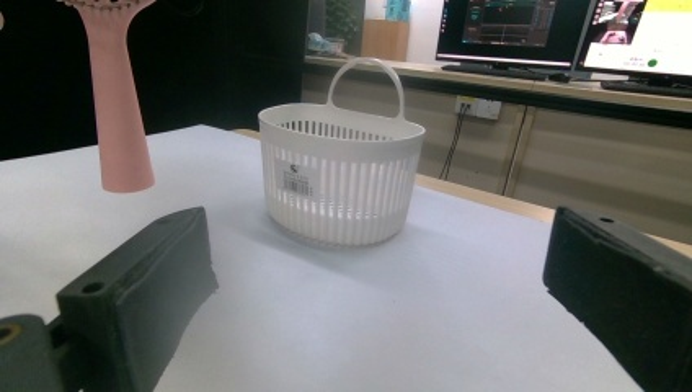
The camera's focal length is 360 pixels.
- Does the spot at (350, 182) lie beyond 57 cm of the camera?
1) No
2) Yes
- 1
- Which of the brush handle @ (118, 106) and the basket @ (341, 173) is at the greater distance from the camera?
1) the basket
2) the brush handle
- 1
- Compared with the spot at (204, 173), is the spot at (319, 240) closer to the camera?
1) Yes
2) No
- 1
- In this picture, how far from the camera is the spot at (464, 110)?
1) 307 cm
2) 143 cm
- 2
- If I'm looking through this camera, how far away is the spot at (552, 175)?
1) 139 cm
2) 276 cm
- 1
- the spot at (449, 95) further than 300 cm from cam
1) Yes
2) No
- 2
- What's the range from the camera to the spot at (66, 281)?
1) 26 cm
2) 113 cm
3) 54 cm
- 1
